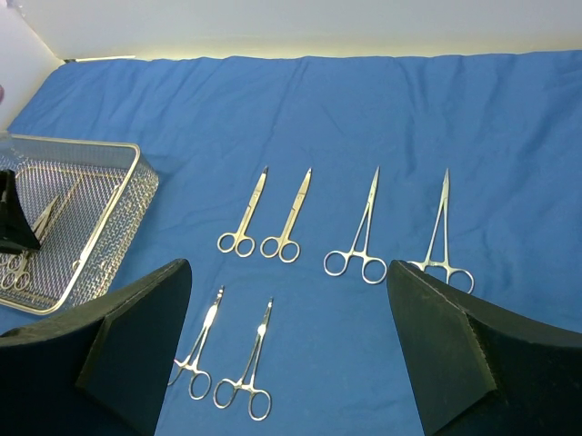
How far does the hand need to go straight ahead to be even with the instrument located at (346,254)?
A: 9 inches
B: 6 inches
B
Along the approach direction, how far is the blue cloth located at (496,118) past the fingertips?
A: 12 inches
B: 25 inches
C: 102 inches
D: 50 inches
A
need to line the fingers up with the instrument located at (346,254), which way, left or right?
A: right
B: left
A
